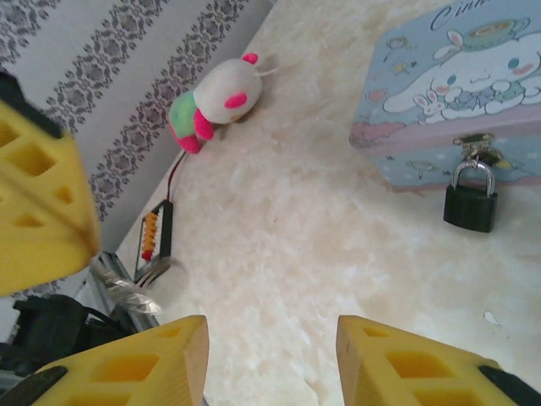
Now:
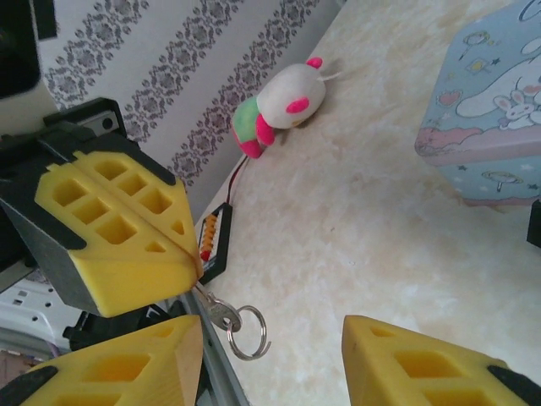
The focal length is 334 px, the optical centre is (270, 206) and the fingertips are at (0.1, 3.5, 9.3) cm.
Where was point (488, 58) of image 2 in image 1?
[407, 61]
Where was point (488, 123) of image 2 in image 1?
[409, 119]
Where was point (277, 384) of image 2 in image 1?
[231, 373]
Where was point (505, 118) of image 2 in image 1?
[423, 114]
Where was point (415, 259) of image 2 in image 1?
[353, 242]
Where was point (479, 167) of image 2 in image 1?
[404, 157]
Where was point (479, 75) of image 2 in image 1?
[401, 76]
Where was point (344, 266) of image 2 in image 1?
[289, 254]
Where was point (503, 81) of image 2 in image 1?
[420, 82]
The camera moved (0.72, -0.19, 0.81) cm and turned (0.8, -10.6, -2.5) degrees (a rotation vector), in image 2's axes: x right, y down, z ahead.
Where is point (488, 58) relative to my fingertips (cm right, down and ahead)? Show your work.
In image 1: (407, 61)
Lens distortion: small
Without the rotation = (407, 61) rotated by (-0.8, 10.6, 2.5) degrees = (492, 60)
Disparity in x = 492 - 488 = 4 px, too small to triangulate
Depth: about 22.9 cm
Right of the camera: about 15.1 cm
Down from the camera: about -10.3 cm
From the fingertips = (right, down, depth) - fingertips = (15.1, -10.3, 22.9) - (0.1, 3.5, 9.3) = (15.0, -13.8, 13.6) cm
Is that point where the fingertips would close? no
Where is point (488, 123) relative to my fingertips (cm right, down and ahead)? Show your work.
In image 1: (409, 119)
Lens distortion: small
Without the rotation = (409, 119) rotated by (-0.8, 10.6, 2.5) degrees = (492, 123)
Disparity in x = 492 - 488 = 4 px, too small to triangulate
Depth: about 20.3 cm
Right of the camera: about 13.4 cm
Down from the camera: about -5.1 cm
From the fingertips = (right, down, depth) - fingertips = (13.4, -5.1, 20.3) - (0.1, 3.5, 9.3) = (13.3, -8.6, 11.0) cm
Is that point where the fingertips would close? no
